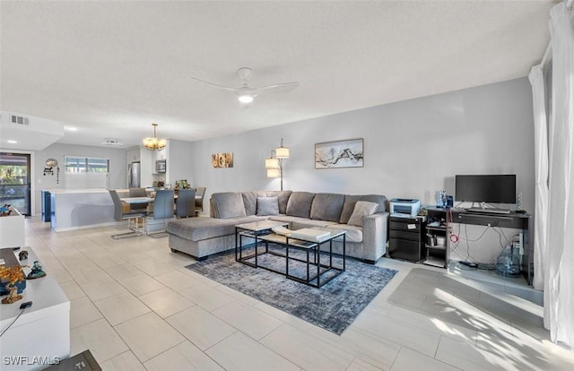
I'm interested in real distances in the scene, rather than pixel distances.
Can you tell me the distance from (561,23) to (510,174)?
2025 millimetres

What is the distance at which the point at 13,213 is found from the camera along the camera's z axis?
134 inches

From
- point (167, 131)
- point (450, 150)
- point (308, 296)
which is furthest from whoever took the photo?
point (167, 131)

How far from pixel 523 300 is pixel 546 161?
60.0 inches

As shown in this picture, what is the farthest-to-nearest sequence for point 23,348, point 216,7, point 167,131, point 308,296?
point 167,131, point 308,296, point 216,7, point 23,348

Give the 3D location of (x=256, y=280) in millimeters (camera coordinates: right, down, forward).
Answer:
(-369, 1161, 3025)

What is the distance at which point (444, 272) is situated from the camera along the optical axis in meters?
3.27

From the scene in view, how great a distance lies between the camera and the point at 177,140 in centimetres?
834

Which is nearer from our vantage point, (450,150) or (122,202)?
(450,150)

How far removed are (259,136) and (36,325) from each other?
5.63 metres

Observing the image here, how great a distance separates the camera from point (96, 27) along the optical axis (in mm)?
2148

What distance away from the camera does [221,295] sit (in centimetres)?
263

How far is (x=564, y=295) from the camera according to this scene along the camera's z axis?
70.8 inches

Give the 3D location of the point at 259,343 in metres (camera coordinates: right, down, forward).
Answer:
(-0.21, 1.19, 1.86)

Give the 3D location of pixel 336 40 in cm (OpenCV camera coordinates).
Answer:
(48, -139, 237)

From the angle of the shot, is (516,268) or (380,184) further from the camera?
(380,184)

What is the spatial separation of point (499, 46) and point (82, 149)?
1206 cm

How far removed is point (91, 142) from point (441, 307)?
36.0 ft

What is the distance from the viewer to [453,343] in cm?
186

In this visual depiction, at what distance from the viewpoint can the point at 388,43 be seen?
2.42 meters

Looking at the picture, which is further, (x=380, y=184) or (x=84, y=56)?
(x=380, y=184)

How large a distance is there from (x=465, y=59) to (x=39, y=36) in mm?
4294

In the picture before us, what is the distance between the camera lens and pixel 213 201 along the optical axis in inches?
177
